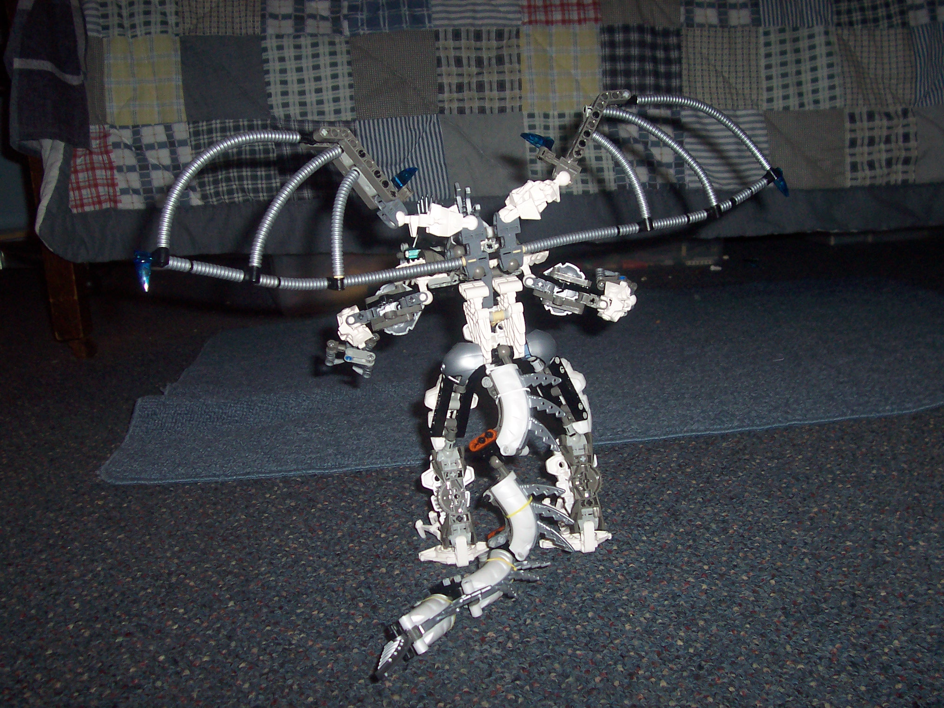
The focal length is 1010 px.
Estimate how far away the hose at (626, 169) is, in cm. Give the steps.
Edge pixels: (593, 132), (652, 228)
True span ≈ 7.8 cm
Apparent span = sqrt((652 - 593)^2 + (228 - 132)^2) = 113 px
Depth = focal length * true span / apparent span = 1010 * 7.8 / 113 = 69.7 cm
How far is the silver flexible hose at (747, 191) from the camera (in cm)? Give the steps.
Edge pixels: (730, 203), (768, 180)
True span ≈ 3.2 cm
Apparent span = sqrt((768 - 730)^2 + (203 - 180)^2) = 44 px
Depth = focal length * true span / apparent span = 1010 * 3.2 / 44 = 73.5 cm
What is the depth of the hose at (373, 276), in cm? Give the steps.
Edge pixels: (259, 285), (464, 267)
True span ≈ 12.6 cm
Apparent span = sqrt((464 - 259)^2 + (285 - 267)^2) = 206 px
Depth = focal length * true span / apparent span = 1010 * 12.6 / 206 = 61.8 cm
